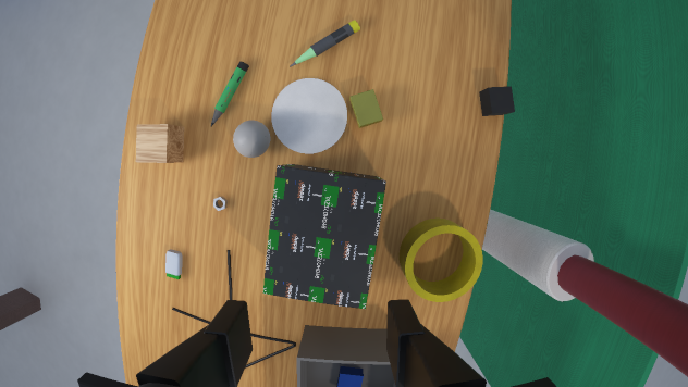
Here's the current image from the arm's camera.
What up/down adjustment of the end effector, in its own frame, centers it on the coaster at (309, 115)?
A: 11.7 cm up
B: 11.7 cm down
A
In which lateral direction, left or right, does the block at (366, 109) sit relative to the gripper?
A: left
B: right
B
How far must the arm move sideways so the gripper is aligned with the ball?
A: 8.8 cm to the right
B: 8.8 cm to the left
B
If the gripper were to line up with the roll of tape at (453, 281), would it shift left or right?
A: left
B: right
B
Which way is the nut from the fingertips, left or right, and how far?
A: 14.7 cm to the left
B: 14.7 cm to the right
A
left or right of the jaws: the marker at (230, 90)
A: left
B: right
A
Left or right of the claw is the bin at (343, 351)?
A: right
B: left
A
How far would my fingertips travel in a straight line to get to the spot at (321, 45)?
A: 10.6 cm
B: 19.2 cm
C: 34.8 cm
D: 5.8 cm
C
